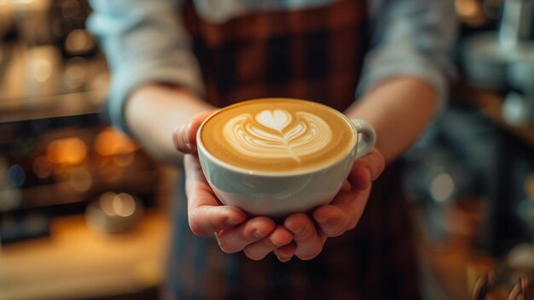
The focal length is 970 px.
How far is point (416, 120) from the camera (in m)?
0.950
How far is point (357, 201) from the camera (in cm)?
69.0
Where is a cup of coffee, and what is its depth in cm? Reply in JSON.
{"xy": [280, 153], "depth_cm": 65.0}
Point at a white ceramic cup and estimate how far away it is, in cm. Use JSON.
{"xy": [283, 184], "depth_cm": 63.1}
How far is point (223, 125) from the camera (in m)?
0.688
